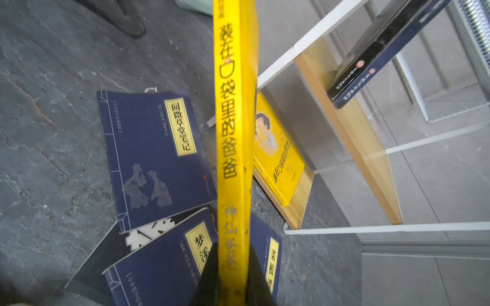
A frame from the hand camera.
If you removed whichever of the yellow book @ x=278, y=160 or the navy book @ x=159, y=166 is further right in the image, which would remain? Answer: the navy book
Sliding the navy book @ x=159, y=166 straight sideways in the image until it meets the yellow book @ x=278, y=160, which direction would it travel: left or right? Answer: right
